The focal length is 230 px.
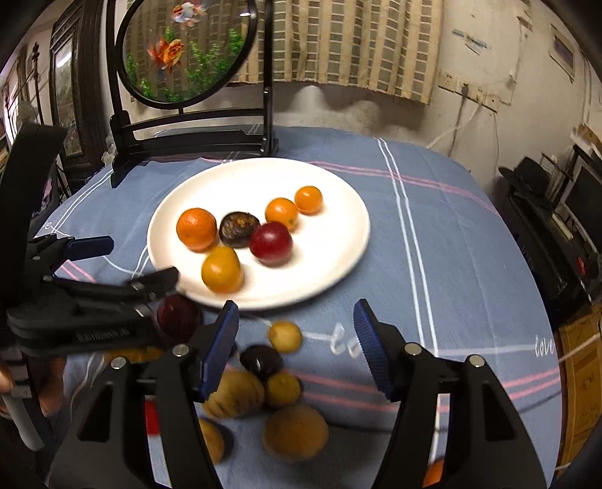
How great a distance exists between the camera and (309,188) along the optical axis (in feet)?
0.905

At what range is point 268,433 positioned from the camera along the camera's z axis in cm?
11.1

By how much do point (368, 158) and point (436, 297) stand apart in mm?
287

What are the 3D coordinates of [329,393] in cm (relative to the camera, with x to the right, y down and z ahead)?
(2.4, 11.2, 14.9)

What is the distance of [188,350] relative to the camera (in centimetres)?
7.1

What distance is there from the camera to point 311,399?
5.75 inches

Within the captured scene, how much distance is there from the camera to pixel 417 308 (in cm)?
19.6

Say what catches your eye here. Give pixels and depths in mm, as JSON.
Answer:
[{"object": "red plum", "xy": [270, 243], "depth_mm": 208}, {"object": "yellow-orange fruit", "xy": [221, 270], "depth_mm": 187}, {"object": "dark wrinkled fruit", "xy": [238, 230], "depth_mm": 235}, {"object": "white plate", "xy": [346, 211], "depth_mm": 274}]

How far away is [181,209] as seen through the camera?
0.916 feet

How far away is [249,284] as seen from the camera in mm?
216

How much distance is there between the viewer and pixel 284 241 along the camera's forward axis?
211 millimetres

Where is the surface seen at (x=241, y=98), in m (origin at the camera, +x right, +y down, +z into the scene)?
(-0.257, -0.667, 0.877)

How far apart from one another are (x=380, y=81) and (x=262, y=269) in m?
0.777

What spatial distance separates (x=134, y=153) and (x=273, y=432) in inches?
22.10

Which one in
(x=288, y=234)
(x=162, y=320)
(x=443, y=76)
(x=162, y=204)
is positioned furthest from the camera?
(x=443, y=76)

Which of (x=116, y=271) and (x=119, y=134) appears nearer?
(x=116, y=271)

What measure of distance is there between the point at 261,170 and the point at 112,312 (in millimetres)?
297

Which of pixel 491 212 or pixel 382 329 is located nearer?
pixel 382 329
